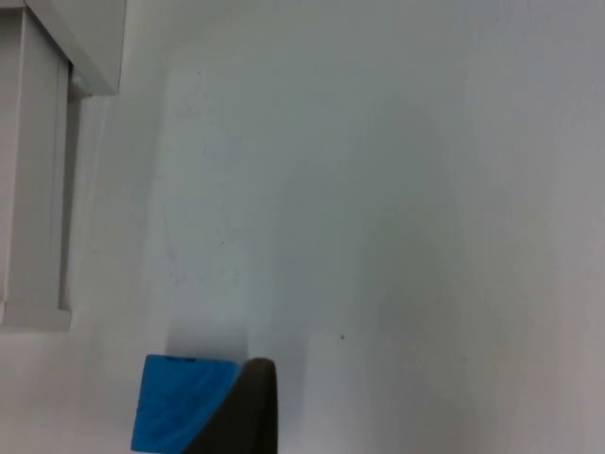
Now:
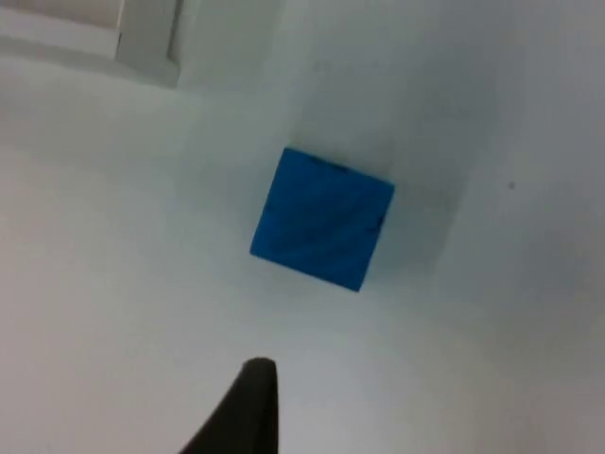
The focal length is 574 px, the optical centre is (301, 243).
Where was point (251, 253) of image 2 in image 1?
[133, 449]
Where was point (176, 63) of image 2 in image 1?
[68, 311]
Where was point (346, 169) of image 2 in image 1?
[195, 359]
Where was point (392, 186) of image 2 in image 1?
[232, 362]
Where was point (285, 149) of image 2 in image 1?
[148, 356]
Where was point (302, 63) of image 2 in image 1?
[166, 287]
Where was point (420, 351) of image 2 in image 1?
out of view
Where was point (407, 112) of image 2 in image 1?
[252, 302]
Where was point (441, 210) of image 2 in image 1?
[295, 371]
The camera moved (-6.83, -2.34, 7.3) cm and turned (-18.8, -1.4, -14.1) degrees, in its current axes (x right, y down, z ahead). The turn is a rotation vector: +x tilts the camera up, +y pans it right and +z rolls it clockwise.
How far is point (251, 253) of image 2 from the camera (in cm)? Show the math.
In image 1: (133, 449)
Lens distortion: small
Corrected for the turn = (133, 449) rotated by (18.8, 1.4, 14.1) degrees = (136, 211)
Shift in x = 136 - 251 = -115 px
Pixels from centre = 136 - 301 = -165 px
Depth = (focal length * move right - pixels from centre * move ahead) / shift = (574 * (-6.83) - (-165) * 7.3) / (-115) = (-3920.42 - (-1204.5)) / (-115) = -2715.92 / (-115) = 23.6 cm
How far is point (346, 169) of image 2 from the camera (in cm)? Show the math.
In image 1: (195, 359)
Lens distortion: small
Corrected for the turn = (195, 359) rotated by (18.8, 1.4, 14.1) degrees = (208, 143)
Shift in x = 208 - 346 = -138 px
Pixels from centre = 208 - 301 = -93 px
Depth = (focal length * move right - pixels from centre * move ahead) / shift = (574 * (-6.83) - (-93) * 7.3) / (-138) = (-3920.42 - (-678.9)) / (-138) = -3241.52 / (-138) = 23.5 cm
